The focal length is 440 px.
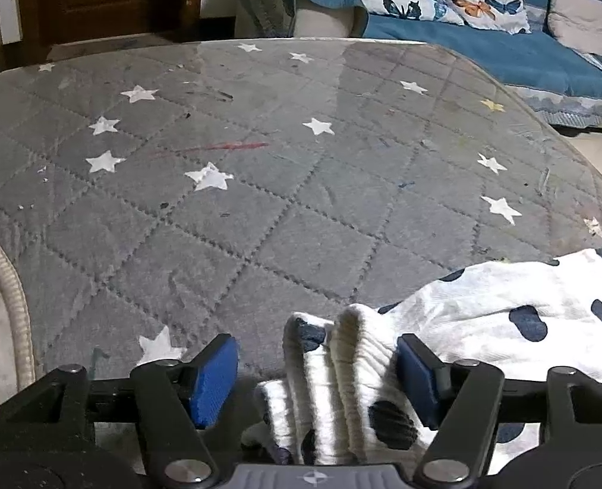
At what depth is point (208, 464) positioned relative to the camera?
2.46 inches

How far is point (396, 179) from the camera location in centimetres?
28.4

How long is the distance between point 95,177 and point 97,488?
23.2cm

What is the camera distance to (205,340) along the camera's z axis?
187 millimetres

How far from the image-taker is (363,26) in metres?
1.21

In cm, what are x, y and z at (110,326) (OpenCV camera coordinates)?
(-8.6, 3.7, 18.5)

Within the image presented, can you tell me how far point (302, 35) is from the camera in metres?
1.19

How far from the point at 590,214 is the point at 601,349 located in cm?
16.9

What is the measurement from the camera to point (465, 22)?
5.677 feet

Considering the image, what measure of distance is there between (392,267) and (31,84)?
1.115 feet

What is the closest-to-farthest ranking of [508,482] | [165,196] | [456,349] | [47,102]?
[508,482]
[456,349]
[165,196]
[47,102]

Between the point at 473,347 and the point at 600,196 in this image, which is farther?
the point at 600,196

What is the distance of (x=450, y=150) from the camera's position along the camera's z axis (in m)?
0.32

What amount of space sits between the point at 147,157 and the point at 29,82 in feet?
0.59

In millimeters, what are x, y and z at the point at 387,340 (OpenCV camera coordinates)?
(26, 30, 133)

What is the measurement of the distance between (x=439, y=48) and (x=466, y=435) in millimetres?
522

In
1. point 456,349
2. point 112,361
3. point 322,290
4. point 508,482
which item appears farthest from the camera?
point 322,290

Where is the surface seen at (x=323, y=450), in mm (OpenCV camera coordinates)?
(6, 58, 116)

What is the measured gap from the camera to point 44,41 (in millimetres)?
1721

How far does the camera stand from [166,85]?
333 millimetres

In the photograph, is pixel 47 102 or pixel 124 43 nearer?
pixel 47 102

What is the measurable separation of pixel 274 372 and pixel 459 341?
0.08m

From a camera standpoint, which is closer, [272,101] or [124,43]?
[272,101]
